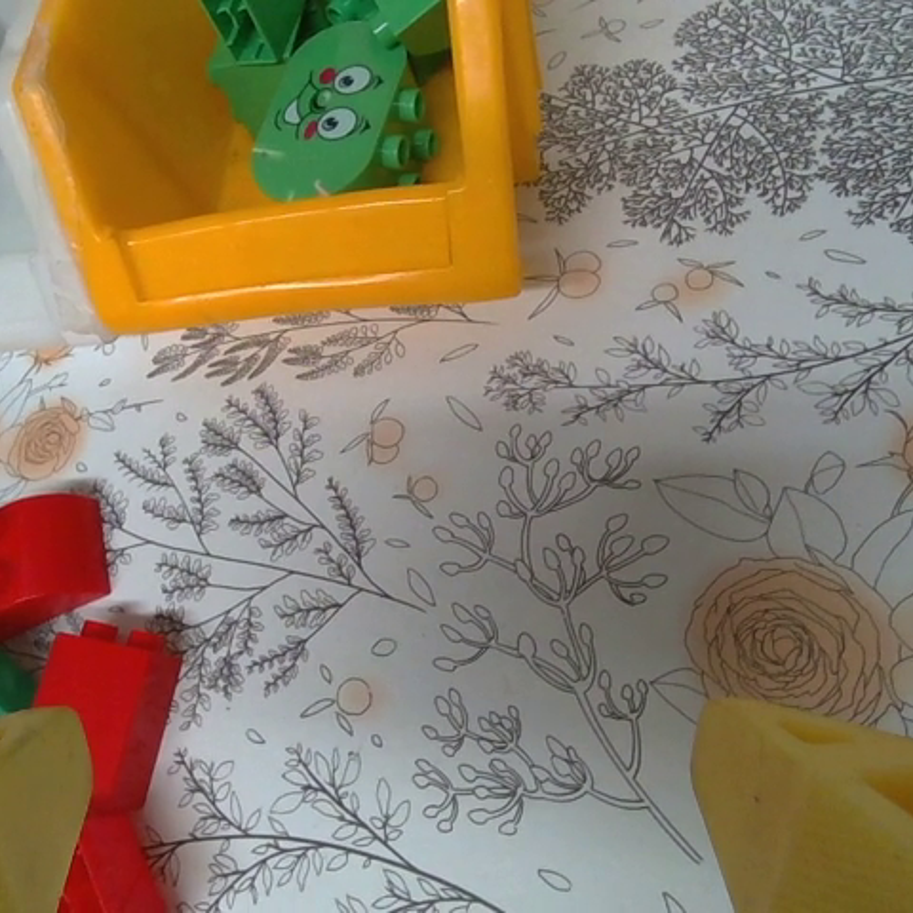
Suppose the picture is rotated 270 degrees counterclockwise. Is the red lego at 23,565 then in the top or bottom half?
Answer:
top
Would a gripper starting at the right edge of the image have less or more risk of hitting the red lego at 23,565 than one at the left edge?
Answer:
less
